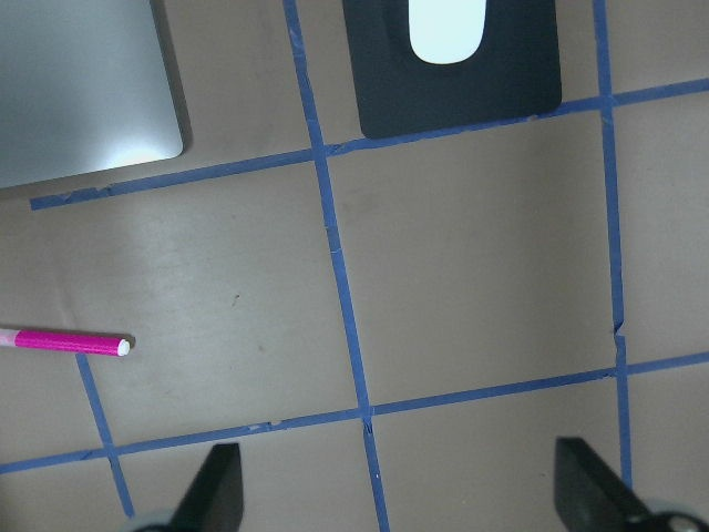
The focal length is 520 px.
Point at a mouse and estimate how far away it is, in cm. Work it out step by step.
Pixel: (449, 31)
Endpoints: (409, 32), (483, 32)
Apparent size = 483 - 409 = 74 px
Physical size ~ 5.7 cm
Distance = focal length * physical size / apparent size = 520 * 5.7 / 74 = 40.1 cm
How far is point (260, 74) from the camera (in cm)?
41.6
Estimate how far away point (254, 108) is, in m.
0.422
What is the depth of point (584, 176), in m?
0.434
